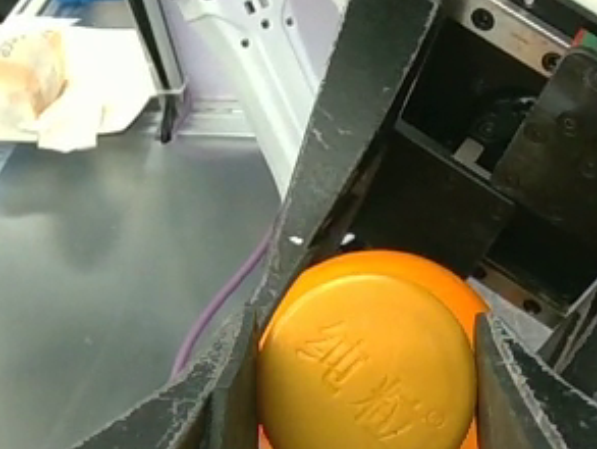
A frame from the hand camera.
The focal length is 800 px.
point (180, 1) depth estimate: 523 millimetres
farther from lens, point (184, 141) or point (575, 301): point (184, 141)
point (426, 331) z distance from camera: 138 millimetres
